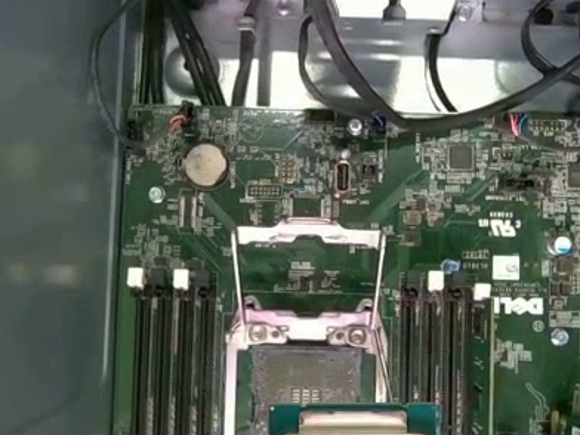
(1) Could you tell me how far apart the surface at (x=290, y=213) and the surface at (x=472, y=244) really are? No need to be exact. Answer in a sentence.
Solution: My estimate is 89 mm.
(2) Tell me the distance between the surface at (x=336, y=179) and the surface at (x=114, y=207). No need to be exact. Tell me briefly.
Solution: Around 105 mm.
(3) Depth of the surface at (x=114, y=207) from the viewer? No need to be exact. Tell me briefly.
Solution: 280 mm, roughly.
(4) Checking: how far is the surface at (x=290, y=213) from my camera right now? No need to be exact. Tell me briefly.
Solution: 284 mm, roughly.
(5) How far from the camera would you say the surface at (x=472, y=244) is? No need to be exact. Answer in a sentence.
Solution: Its depth is about 279 mm.
